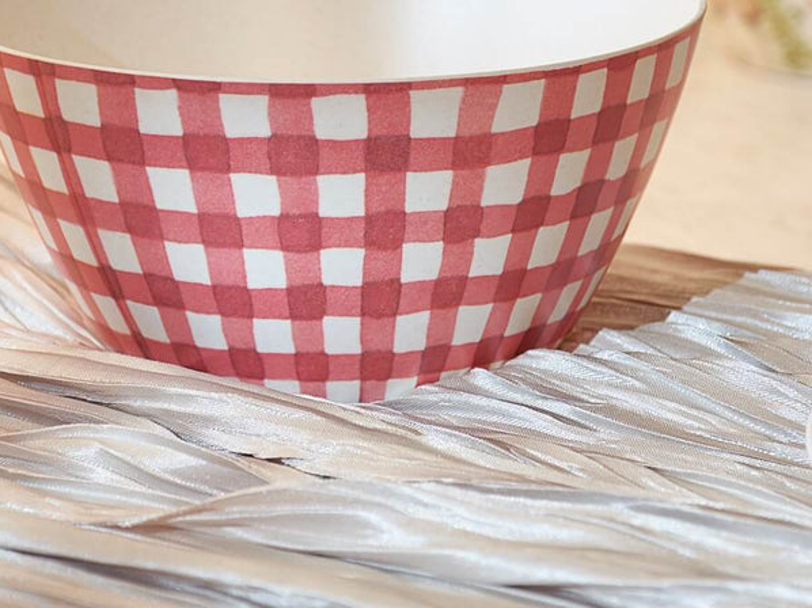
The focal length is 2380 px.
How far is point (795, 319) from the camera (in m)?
0.478
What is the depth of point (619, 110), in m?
0.444
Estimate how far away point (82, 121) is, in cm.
44.0
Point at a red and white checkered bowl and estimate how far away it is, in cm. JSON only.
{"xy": [331, 140], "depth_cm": 42.5}
